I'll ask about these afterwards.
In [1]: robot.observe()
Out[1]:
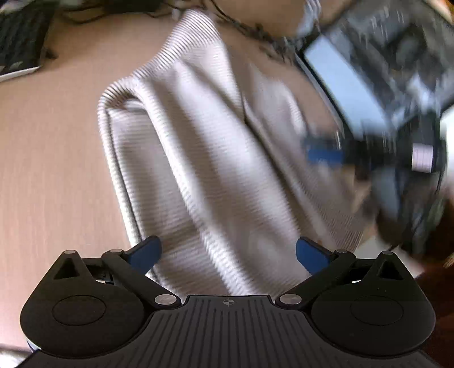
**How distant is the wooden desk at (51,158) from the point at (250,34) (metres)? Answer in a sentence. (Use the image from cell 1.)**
Taking depth into account, the point at (250,34) and the wooden desk at (51,158) are 0.499 m apart.

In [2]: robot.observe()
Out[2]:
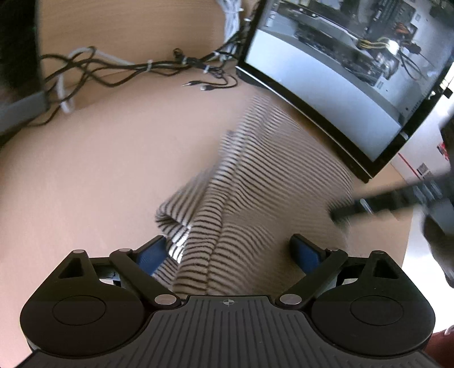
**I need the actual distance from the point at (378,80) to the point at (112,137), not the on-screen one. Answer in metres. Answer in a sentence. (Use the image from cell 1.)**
The straight-line distance between the point at (378,80) and the point at (112,137) is 0.476 m.

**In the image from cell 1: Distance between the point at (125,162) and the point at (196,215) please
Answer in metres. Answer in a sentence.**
Between the point at (125,162) and the point at (196,215), the distance is 0.074 m.

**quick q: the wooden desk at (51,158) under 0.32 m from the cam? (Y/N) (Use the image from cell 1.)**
Y

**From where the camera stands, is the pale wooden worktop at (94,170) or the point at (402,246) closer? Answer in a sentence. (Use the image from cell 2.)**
Comparing the pale wooden worktop at (94,170) and the point at (402,246), the smaller distance from the camera belongs to the pale wooden worktop at (94,170).

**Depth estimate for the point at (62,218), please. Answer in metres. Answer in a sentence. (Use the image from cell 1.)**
From where the picture was taken, the point at (62,218) is about 0.132 m away.

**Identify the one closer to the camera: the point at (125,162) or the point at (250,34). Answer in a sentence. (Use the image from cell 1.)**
Of the point at (125,162) and the point at (250,34), the camera is closer to the point at (125,162).

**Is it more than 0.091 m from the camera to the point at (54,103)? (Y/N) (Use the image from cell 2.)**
Y

